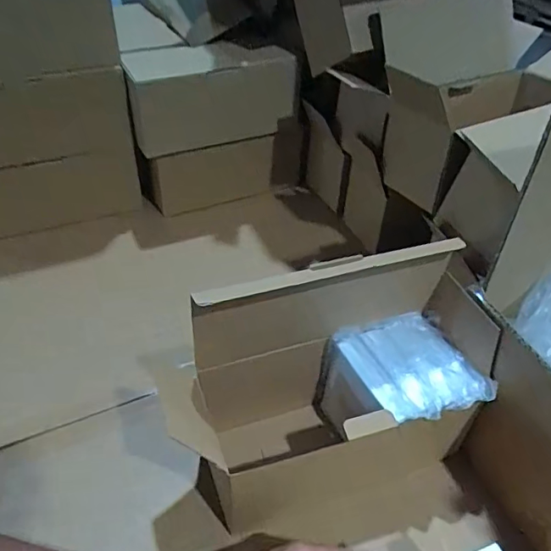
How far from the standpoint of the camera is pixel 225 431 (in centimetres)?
45.3

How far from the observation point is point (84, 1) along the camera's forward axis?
1.654ft

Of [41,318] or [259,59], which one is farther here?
[259,59]

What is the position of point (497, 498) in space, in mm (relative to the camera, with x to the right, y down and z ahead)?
(192, 193, 435)

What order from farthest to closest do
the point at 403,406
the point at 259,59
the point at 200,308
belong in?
1. the point at 259,59
2. the point at 403,406
3. the point at 200,308

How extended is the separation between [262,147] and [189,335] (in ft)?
0.950

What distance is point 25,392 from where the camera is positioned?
1.579 feet

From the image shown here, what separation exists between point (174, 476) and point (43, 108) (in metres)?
0.409

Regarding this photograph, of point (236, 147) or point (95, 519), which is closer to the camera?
point (95, 519)

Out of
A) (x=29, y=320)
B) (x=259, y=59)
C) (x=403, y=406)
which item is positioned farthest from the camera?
(x=259, y=59)

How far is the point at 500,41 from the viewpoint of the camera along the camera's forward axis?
2.295ft

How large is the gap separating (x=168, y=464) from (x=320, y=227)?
378mm

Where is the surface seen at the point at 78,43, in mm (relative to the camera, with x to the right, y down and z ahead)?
(-220, -259, 561)

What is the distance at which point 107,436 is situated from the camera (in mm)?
450

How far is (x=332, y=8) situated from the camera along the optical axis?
0.735 m

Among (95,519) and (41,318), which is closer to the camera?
(95,519)

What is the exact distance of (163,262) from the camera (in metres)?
0.625

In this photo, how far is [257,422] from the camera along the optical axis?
18.24 inches

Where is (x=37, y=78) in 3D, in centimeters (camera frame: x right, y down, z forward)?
(-25.0, -20.7, 52.8)

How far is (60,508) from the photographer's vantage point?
401mm

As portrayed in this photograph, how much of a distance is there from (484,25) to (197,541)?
69.5cm

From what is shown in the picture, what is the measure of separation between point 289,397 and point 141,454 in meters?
0.141

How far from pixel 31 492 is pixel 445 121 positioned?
0.481m
